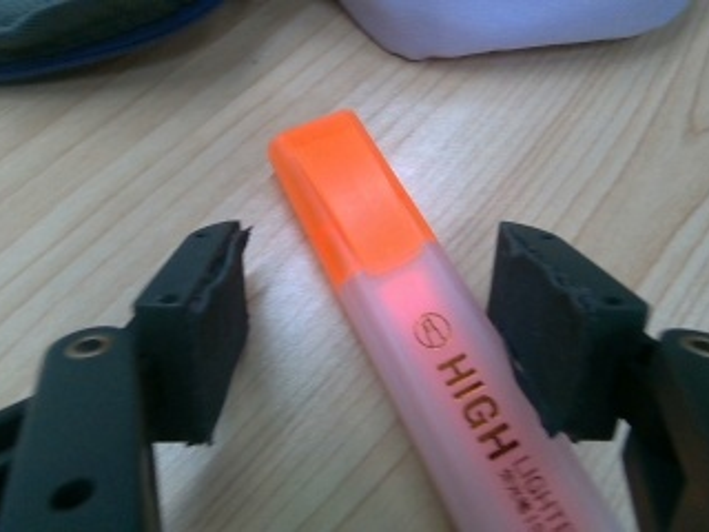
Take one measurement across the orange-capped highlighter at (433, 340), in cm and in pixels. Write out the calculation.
Real span ≈ 2.3 cm
Edge pixels: (380, 374), (482, 310)
Span in the image = √((482 − 380)² + (374 − 310)²) = 120 px
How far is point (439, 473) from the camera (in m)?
0.088
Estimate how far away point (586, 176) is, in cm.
12.3
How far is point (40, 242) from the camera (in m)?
0.114
